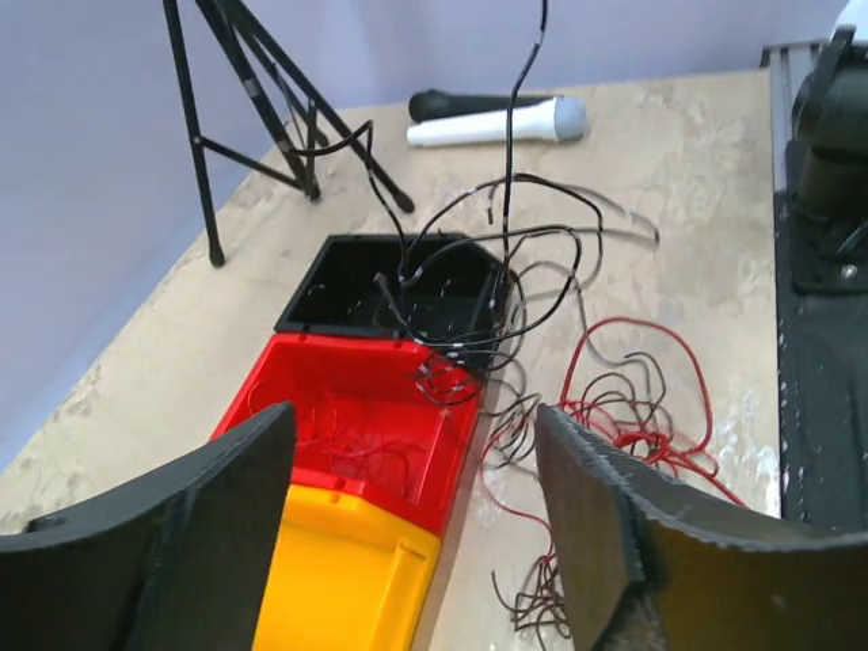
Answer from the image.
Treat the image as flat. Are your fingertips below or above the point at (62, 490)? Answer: above
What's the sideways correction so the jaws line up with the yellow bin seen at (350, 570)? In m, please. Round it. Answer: left: 0.06
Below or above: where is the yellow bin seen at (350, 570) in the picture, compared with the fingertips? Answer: below
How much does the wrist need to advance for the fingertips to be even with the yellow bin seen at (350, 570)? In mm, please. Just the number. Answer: 43
